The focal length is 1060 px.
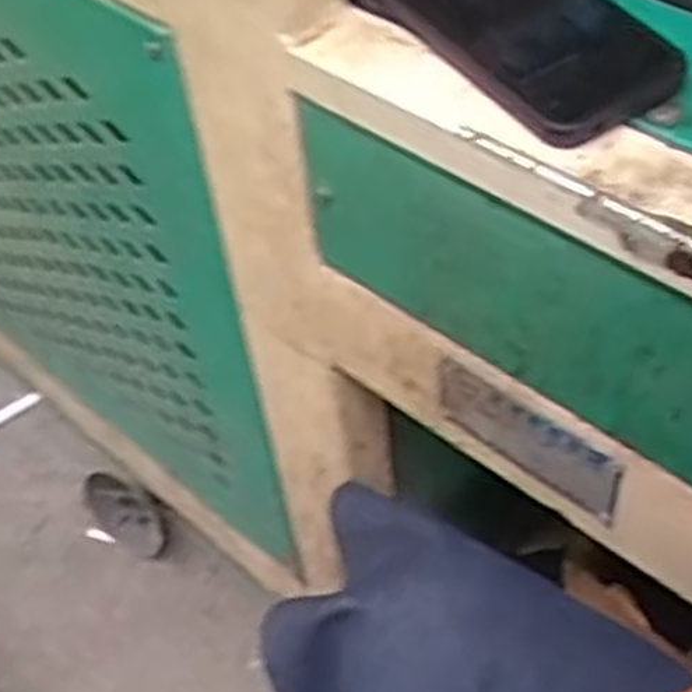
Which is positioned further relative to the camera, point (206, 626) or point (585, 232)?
point (206, 626)

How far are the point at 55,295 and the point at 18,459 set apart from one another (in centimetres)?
46.9

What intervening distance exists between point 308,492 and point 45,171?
35.0 centimetres

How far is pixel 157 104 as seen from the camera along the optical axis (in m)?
0.673

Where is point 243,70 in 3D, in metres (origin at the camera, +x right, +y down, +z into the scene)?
(-0.055, -0.148, 0.576)

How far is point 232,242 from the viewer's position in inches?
28.42

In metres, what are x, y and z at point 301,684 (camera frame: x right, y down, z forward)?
(-0.024, 0.184, 0.575)

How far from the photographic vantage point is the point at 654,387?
50.7 cm

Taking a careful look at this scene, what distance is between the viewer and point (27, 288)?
1.139 m

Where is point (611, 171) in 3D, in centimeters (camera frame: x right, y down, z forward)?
(11.7, -7.7, 46.4)

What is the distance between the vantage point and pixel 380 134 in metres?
0.534

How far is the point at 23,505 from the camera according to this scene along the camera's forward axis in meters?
1.462

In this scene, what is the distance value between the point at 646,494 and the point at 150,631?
912mm

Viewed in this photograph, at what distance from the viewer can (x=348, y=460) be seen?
83.7cm

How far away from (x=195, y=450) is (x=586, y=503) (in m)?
0.540

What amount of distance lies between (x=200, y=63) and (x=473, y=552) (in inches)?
12.21

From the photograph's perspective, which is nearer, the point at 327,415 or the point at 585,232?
the point at 585,232

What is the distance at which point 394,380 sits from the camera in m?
0.681

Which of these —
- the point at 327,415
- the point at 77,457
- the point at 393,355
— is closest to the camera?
the point at 393,355

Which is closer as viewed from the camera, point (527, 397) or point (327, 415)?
point (527, 397)

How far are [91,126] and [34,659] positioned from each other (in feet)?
2.584

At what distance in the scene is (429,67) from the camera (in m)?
0.515

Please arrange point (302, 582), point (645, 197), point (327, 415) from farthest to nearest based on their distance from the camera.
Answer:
point (302, 582)
point (327, 415)
point (645, 197)
